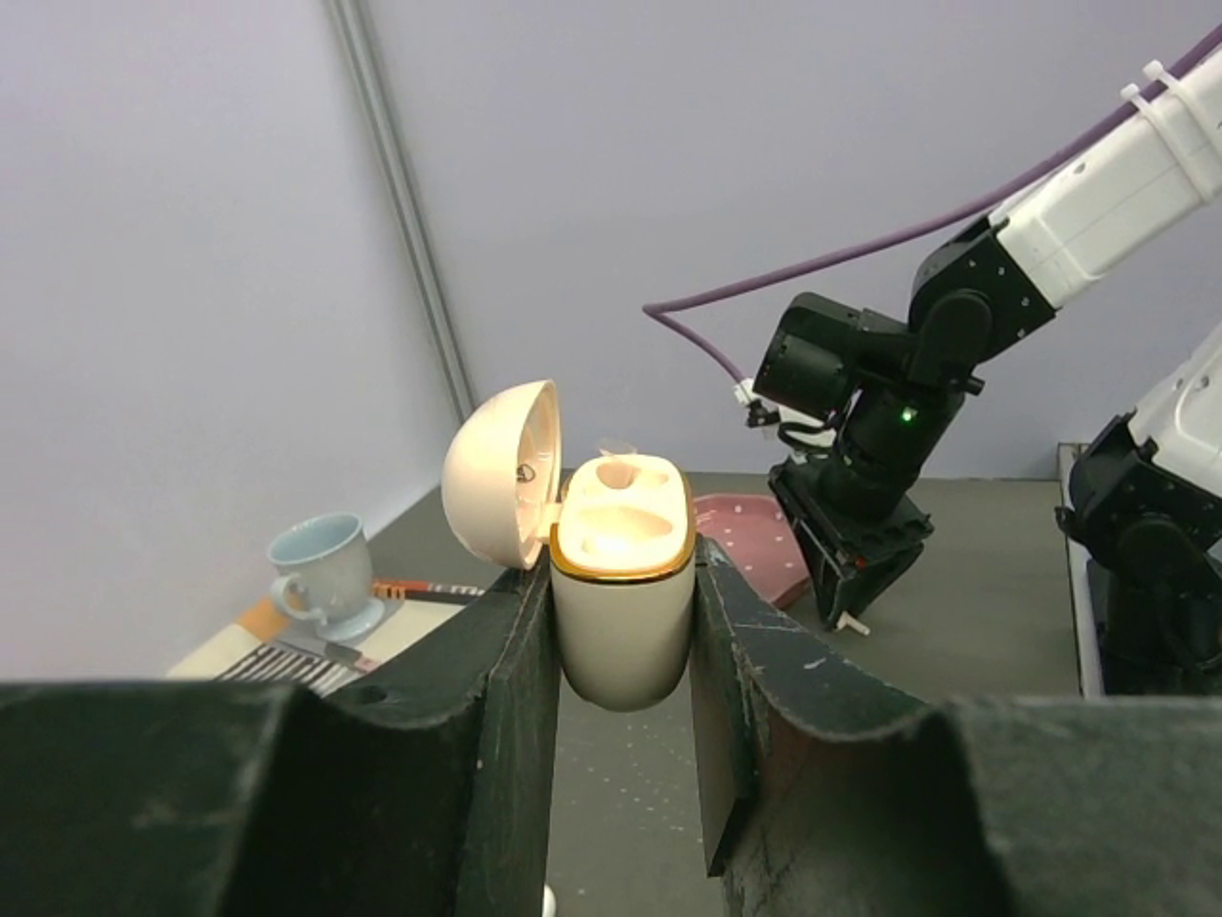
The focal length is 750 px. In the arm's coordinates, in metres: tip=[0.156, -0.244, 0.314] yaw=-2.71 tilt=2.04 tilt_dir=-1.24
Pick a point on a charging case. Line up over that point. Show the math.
Charging case: at (617, 533)
Where the gripper would land: (625, 555)
Gap right in the picture: about 0.004 m
Gap up in the picture: about -0.027 m (measured parallel to the ground, though from here the point appears above the landing spot)
Picture right, in the arm's axes = (cos(yaw), sin(yaw)) = (cos(-2.71), sin(-2.71)) = (-0.908, -0.418)
Picture up, in the arm's axes = (-sin(yaw), cos(yaw)) = (0.418, -0.908)
Move = gap right * picture right + gap up * picture up = 0.004 * (-0.908, -0.418) + (-0.027) * (0.418, -0.908) = (-0.015, 0.023) m
Goal = tip + move = (0.156, -0.244) + (-0.015, 0.023) = (0.141, -0.221) m
Length of the move = sqrt((-0.015)^2 + 0.023^2) = 0.027 m
Lined up before moving (within 0.02 m)? 0.027 >= 0.02, so no
